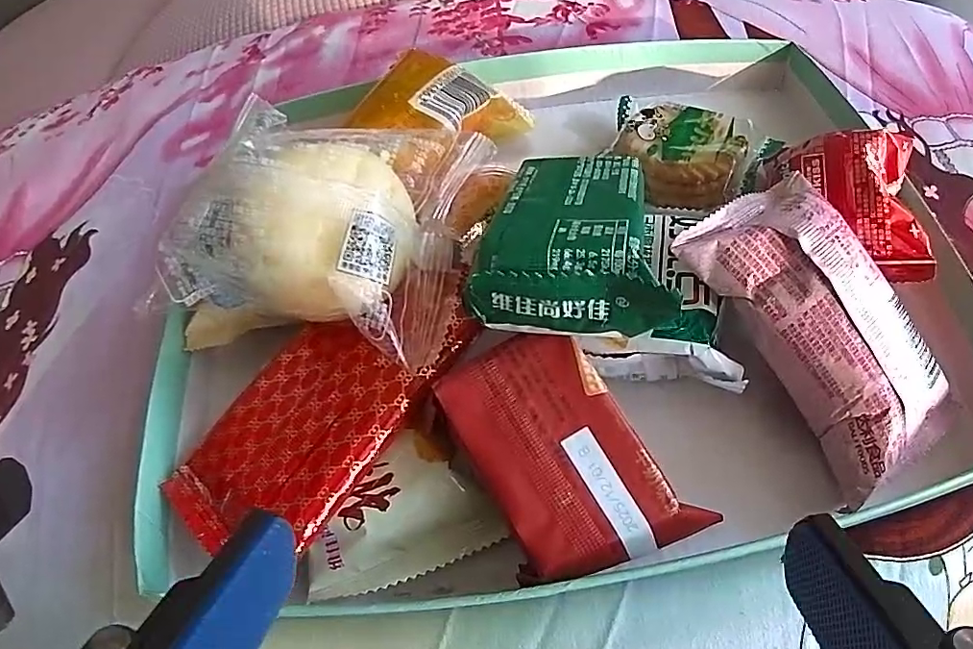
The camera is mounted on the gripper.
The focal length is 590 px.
Operator: In a left-right mirrored copy of the photo, which side of the dark red packet at 543,435 is the red patterned packet at 324,409 on, right or left?
Robot: right
Operator: If a robot used the dark red packet at 543,435's position as its estimate of where the red patterned packet at 324,409 is, which way would that estimate be off in the image, right or left?
Robot: right
